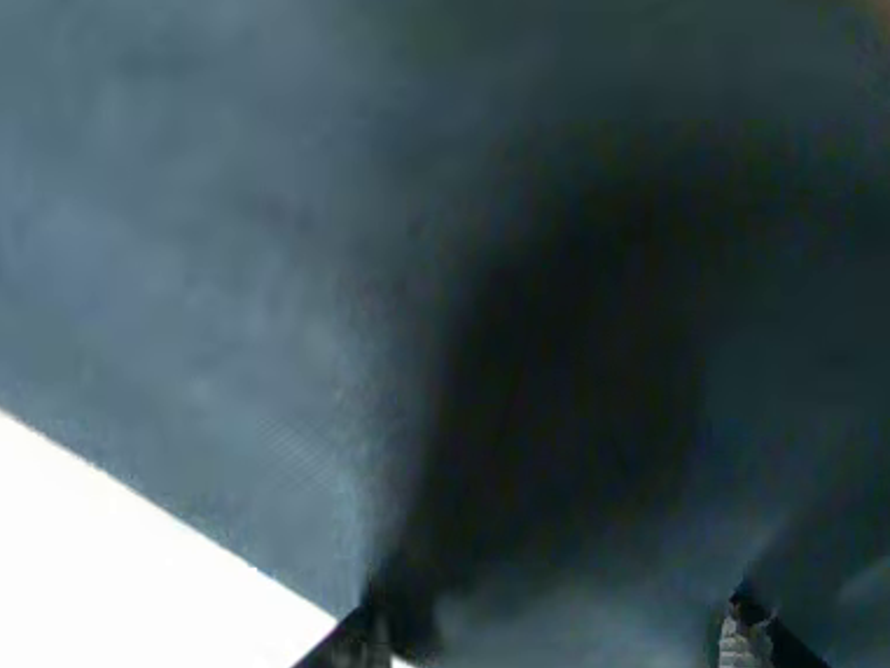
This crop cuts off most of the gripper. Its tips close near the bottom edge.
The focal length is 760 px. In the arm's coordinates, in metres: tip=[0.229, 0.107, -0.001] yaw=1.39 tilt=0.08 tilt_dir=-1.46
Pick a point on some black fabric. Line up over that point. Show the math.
Black fabric: at (603, 321)
Spot straight below the gripper: (554, 601)
Gap right in the picture ≈ 0.005 m
Gap up in the picture ≈ 0.043 m
Picture right, in the arm's axes = (cos(yaw), sin(yaw)) = (cos(1.39), sin(1.39)) = (0.180, 0.984)
Picture up, in the arm's axes = (-sin(yaw), cos(yaw)) = (-0.984, 0.180)
Move = gap right × picture right + gap up × picture up = 0.005 × (0.180, 0.984) + 0.043 × (-0.984, 0.180) = (-0.041, 0.013) m
New position = tip + move = (0.229, 0.107) + (-0.041, 0.013) = (0.188, 0.120) m
Distance to move = √((-0.041)² + 0.013²) = 0.043 m
Lined up before the move (within 0.02 m)? 0.043 ≥ 0.02, so no
